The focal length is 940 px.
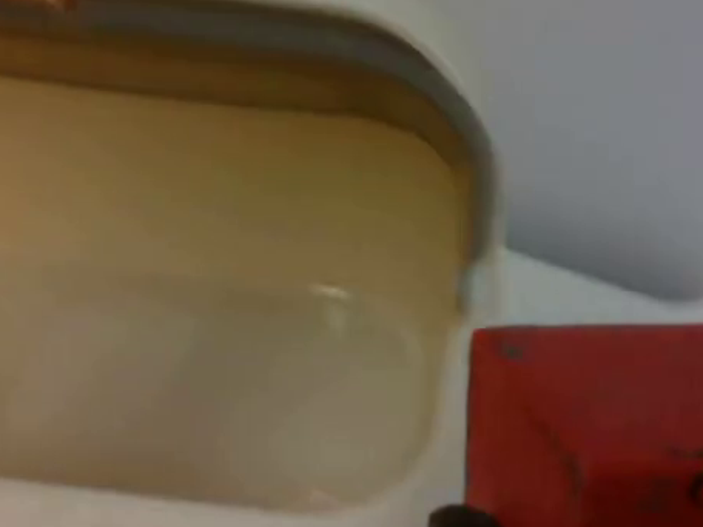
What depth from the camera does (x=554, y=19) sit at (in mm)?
510

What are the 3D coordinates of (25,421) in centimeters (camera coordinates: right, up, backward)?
(-16.5, -8.0, -47.2)

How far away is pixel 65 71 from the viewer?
0.437 meters

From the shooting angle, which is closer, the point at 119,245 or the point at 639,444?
the point at 639,444

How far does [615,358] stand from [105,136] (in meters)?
0.407

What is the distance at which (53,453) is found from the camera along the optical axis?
0.461 meters

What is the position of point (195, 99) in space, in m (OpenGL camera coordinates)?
(-0.073, 0.076, -0.442)

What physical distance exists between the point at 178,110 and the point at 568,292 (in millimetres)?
257

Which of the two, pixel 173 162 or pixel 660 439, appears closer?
pixel 660 439

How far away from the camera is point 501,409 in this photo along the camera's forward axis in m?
0.109

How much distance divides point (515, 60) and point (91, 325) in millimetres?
278

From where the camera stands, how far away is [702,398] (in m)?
0.099

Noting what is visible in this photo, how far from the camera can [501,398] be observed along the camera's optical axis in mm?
110

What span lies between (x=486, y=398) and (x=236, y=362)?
39.9 centimetres

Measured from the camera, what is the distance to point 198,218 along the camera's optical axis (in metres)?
0.509

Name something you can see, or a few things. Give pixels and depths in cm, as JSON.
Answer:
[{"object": "red block", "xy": [655, 486], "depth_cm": 8.2}]

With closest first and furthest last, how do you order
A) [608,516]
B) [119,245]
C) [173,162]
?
[608,516] < [173,162] < [119,245]

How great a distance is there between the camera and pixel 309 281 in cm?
53.1
